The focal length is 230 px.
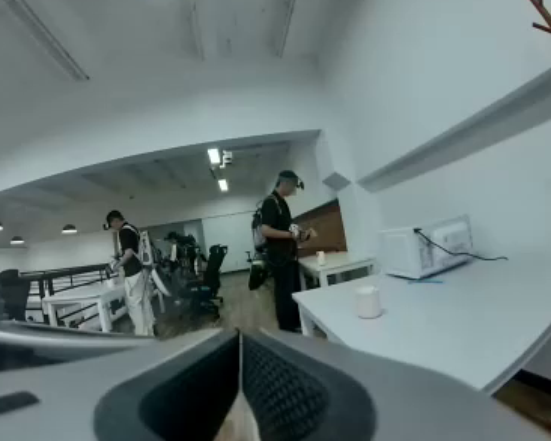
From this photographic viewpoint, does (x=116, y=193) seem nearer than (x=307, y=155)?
No

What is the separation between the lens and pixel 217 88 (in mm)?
2227

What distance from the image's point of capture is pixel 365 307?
0.731 meters

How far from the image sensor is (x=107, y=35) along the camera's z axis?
1.603m

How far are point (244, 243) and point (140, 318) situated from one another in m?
3.214

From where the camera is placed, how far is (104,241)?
14.139 ft

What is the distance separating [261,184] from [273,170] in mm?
482

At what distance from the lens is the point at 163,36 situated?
6.243 ft

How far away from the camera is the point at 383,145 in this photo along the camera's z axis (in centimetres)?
173.0

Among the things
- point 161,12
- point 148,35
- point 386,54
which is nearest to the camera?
point 386,54

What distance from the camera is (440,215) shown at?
1459 millimetres

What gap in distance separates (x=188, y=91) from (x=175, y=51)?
2.079ft

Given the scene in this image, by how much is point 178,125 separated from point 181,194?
3145 millimetres

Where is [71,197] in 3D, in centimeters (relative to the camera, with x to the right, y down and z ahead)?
(-490.1, -54.5, 417.2)

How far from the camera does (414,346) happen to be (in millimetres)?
488

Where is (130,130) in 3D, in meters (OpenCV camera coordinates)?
(-1.535, -0.986, 2.029)

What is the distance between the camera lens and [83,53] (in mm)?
1662

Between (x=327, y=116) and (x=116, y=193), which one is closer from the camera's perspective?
(x=327, y=116)

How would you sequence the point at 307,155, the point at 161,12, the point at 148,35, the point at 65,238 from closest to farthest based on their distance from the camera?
1. the point at 161,12
2. the point at 148,35
3. the point at 307,155
4. the point at 65,238

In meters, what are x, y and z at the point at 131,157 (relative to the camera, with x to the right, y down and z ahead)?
(-1.489, -0.672, 2.032)

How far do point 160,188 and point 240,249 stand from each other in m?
2.396

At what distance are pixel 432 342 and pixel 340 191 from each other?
7.137 ft

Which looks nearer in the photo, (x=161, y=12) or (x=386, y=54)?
(x=386, y=54)
